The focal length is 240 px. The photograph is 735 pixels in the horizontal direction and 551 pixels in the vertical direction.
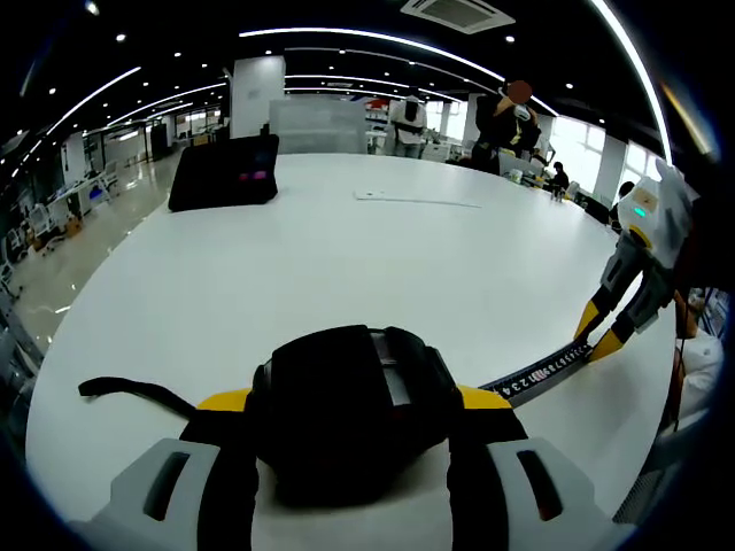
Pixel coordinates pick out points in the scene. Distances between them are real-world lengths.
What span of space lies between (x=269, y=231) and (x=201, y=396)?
241 millimetres

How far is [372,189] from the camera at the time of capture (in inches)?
20.18

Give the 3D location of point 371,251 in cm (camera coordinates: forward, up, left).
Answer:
(29.2, 3.4, -1.2)

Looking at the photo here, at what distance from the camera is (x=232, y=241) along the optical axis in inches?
11.32

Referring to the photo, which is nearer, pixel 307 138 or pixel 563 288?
pixel 563 288

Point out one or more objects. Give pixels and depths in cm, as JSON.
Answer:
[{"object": "black tape measure case", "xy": [350, 402], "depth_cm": 6.5}]

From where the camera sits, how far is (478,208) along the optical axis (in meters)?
0.507

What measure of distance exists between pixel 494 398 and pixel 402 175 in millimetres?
709

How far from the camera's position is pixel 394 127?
217.9 centimetres

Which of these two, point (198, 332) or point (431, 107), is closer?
point (198, 332)

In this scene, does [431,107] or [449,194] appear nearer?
[449,194]

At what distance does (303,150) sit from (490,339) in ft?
3.481

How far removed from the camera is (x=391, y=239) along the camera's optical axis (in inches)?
12.77

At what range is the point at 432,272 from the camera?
0.880 ft

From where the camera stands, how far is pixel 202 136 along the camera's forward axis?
3910mm

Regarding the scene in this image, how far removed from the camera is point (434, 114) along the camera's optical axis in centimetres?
513.0

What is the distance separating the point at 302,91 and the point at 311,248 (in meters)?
6.786

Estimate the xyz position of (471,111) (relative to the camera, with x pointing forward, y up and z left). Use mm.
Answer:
(4691, 4365, -2844)
